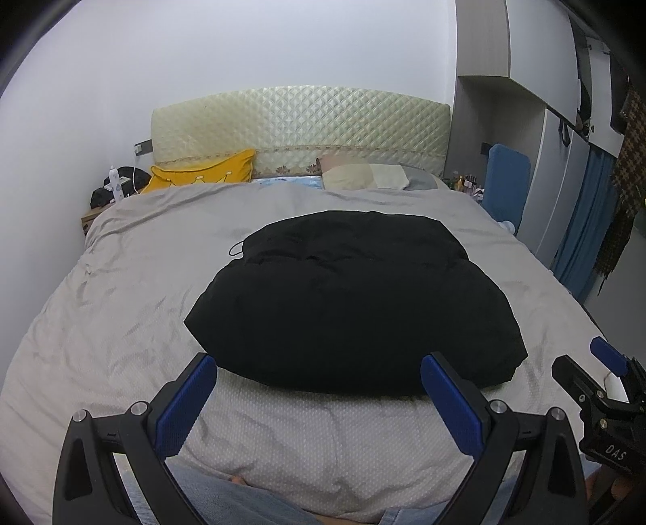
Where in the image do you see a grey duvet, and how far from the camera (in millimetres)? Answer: (121, 307), 445 mm
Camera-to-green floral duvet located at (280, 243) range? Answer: not in view
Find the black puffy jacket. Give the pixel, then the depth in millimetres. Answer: (347, 299), 280 mm
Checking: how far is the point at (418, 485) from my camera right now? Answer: ~213 mm
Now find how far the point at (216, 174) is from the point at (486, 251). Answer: ~1184 mm
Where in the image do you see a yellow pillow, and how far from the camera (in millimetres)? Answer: (202, 174), 1060 mm
